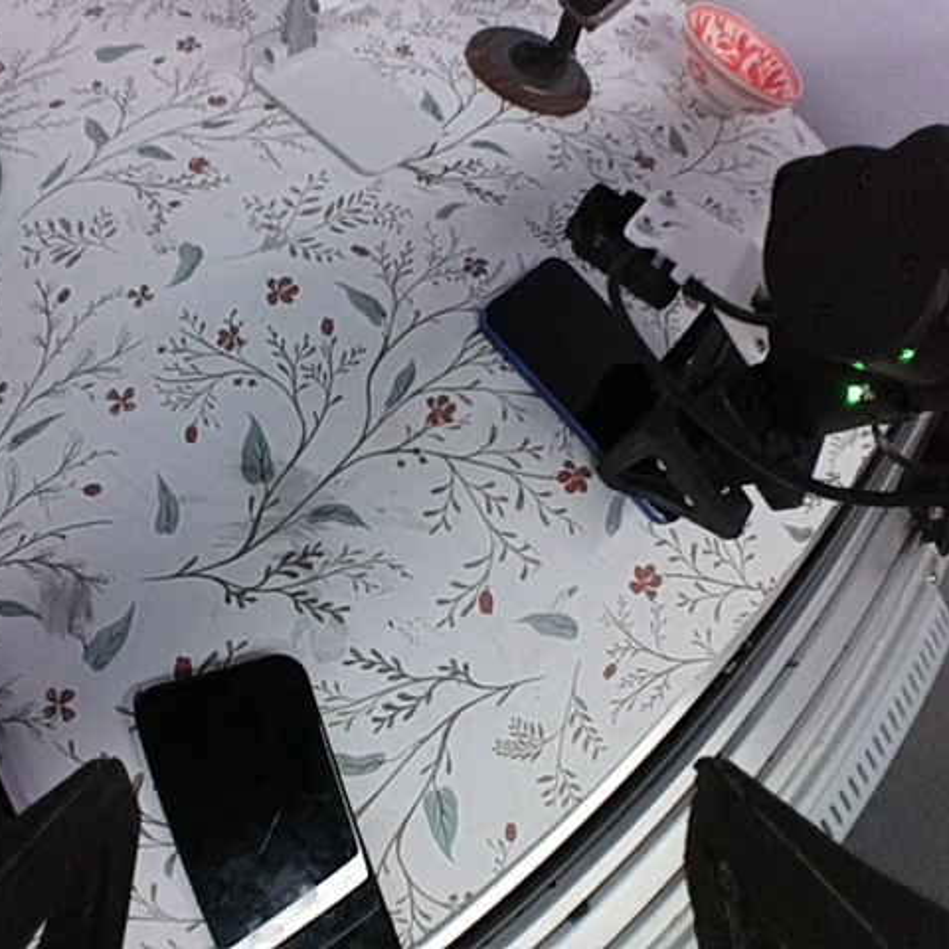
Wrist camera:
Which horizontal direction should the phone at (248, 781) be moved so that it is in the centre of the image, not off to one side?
right
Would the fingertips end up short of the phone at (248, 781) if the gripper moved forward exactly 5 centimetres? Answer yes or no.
Yes.
